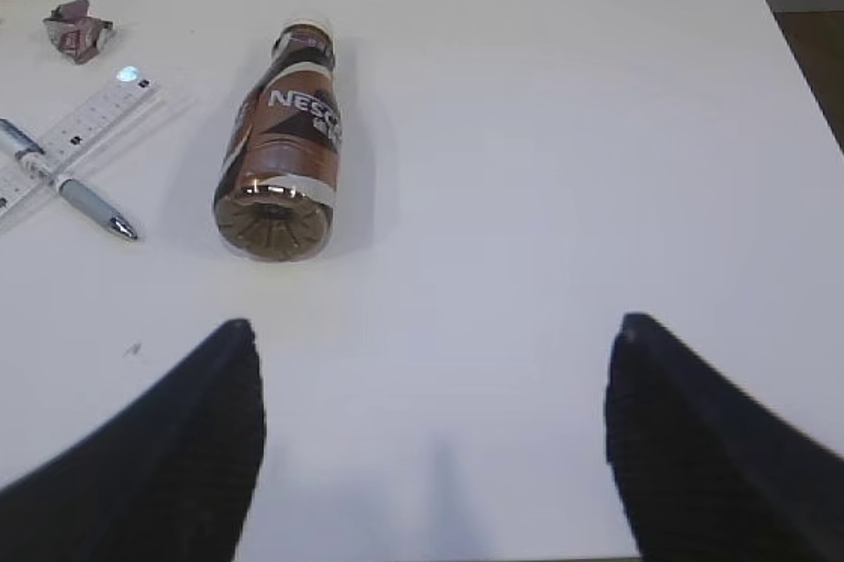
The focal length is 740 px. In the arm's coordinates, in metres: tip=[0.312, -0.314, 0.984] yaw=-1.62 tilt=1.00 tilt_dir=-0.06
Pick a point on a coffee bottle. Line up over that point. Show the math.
Coffee bottle: at (282, 143)
Where the gripper would land: (418, 530)
Gap right in the picture ≈ -0.065 m
Gap up in the picture ≈ 0.166 m
Picture right, in the arm's axes = (cos(yaw), sin(yaw)) = (cos(-1.62), sin(-1.62)) = (-0.049, -0.999)
Picture up, in the arm's axes = (-sin(yaw), cos(yaw)) = (0.999, -0.049)
Move = gap right × picture right + gap up × picture up = -0.065 × (-0.049, -0.999) + 0.166 × (0.999, -0.049) = (0.169, 0.057) m
Goal = tip + move = (0.312, -0.314) + (0.169, 0.057) = (0.481, -0.257) m
Distance to move = √(0.169² + 0.057²) = 0.178 m
Already lined up (within 0.02 m)? 0.178 ≥ 0.02, so no
